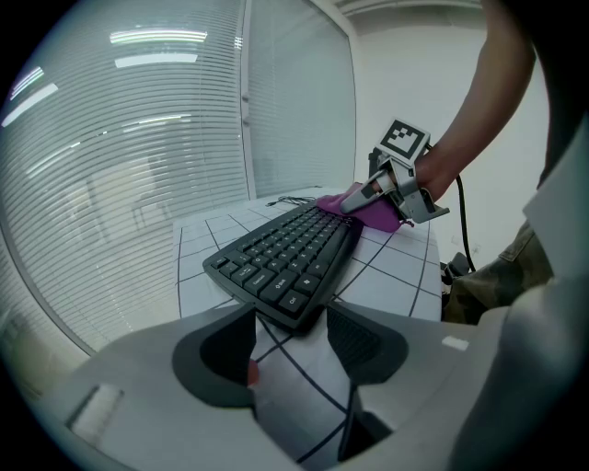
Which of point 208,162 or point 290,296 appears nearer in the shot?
point 290,296

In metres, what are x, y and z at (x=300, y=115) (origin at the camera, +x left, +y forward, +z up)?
(-0.038, 0.634, 0.666)

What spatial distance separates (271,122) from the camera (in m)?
0.553

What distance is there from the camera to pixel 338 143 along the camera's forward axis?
3.024ft

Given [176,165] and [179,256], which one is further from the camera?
[176,165]

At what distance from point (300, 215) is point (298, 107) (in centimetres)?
73.6

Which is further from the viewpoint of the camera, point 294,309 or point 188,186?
point 188,186

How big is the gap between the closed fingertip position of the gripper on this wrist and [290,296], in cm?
1.1

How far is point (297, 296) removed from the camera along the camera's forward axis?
0.110 m

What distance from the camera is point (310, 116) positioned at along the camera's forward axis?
677mm

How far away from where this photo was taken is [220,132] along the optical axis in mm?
426

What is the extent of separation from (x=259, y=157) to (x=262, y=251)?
0.573m

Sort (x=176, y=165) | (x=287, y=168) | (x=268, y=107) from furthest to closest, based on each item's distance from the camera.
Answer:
(x=287, y=168) → (x=268, y=107) → (x=176, y=165)

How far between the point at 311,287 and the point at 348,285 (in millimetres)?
53

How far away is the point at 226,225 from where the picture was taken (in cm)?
32.3

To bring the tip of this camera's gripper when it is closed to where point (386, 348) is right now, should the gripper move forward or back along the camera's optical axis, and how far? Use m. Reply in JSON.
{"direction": "back", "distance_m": 0.071}

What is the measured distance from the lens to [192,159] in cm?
40.1

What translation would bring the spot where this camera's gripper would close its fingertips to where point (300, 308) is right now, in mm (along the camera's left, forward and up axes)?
(3, -8, -5)

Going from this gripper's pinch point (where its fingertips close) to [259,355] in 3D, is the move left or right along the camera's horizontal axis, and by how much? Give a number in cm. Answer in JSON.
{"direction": "left", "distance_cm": 3.3}

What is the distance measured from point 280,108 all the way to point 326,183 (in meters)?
0.586

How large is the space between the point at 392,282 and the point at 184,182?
627 millimetres

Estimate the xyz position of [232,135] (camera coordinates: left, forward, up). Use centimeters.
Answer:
(24.6, 46.1, 39.8)

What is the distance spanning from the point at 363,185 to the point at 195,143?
1.831 feet

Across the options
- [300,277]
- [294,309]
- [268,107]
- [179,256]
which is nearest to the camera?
[294,309]

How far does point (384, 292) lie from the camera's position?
0.128m

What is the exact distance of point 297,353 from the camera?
8.3 centimetres

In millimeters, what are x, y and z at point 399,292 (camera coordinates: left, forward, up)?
(-117, 124, -65)
